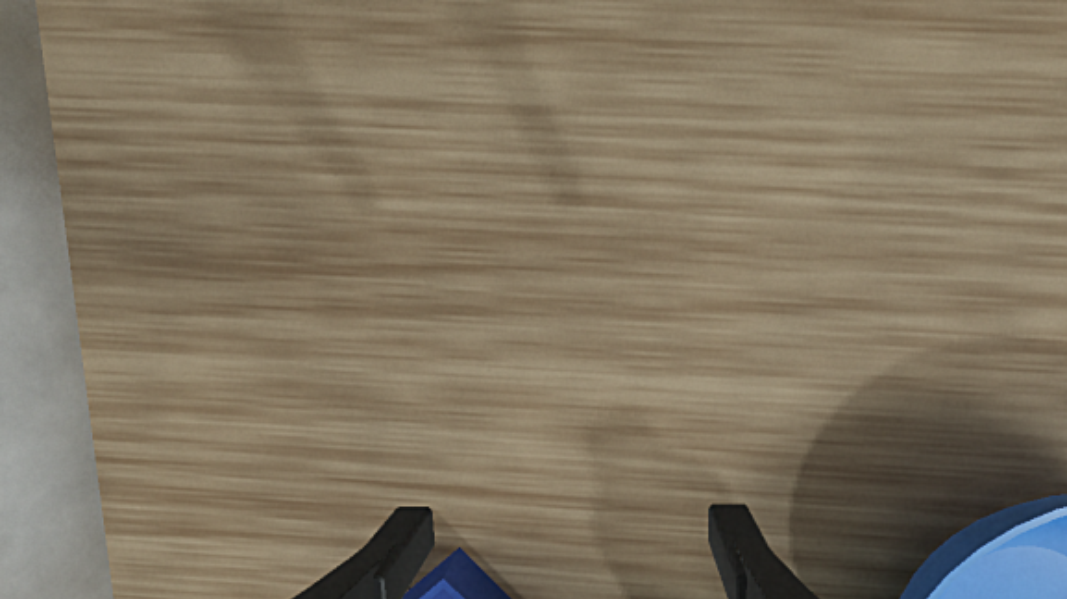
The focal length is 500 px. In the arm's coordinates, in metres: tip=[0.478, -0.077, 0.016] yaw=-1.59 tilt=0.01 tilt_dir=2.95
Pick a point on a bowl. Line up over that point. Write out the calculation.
Bowl: at (1051, 586)
Where the gripper would land: (587, 409)
Gap right in the picture ≈ 0.202 m
Gap up in the picture ≈ -0.083 m
Picture right, in the arm's axes = (cos(yaw), sin(yaw)) = (cos(-1.59), sin(-1.59)) = (-0.019, -1.000)
Picture up, in the arm's axes = (-sin(yaw), cos(yaw)) = (1.000, -0.019)
Move = gap right × picture right + gap up × picture up = 0.202 × (-0.019, -1.000) + (-0.083) × (1.000, -0.019) = (-0.087, -0.200) m
New position = tip + move = (0.478, -0.077) + (-0.087, -0.200) = (0.391, -0.277) m
Distance to move = √((-0.087)² + (-0.200)²) = 0.218 m
Lined up before the move (within 0.02 m)? 0.218 ≥ 0.02, so no
